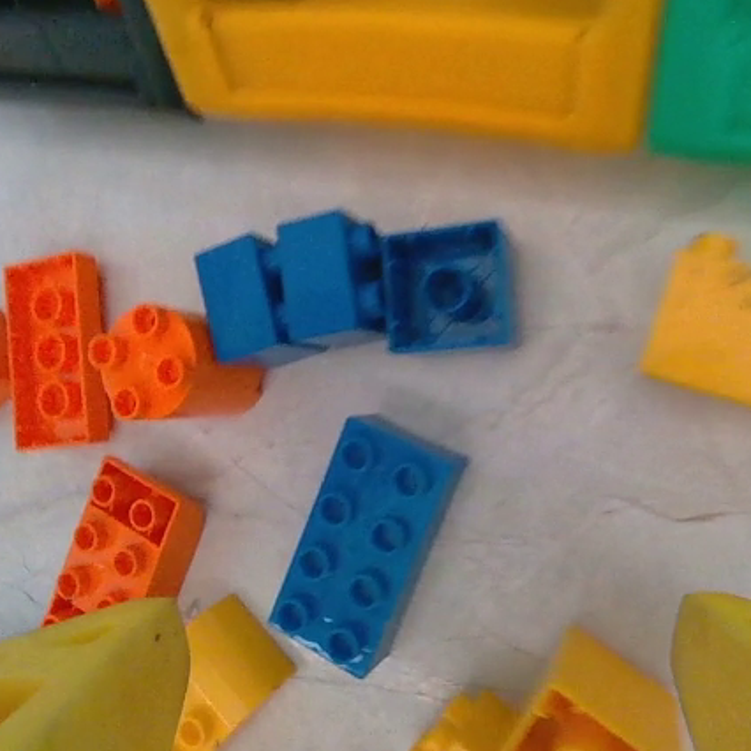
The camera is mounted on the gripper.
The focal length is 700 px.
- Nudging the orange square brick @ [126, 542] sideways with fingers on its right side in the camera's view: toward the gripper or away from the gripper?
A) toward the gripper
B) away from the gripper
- B) away from the gripper
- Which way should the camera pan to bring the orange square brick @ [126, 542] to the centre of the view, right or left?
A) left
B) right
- A) left
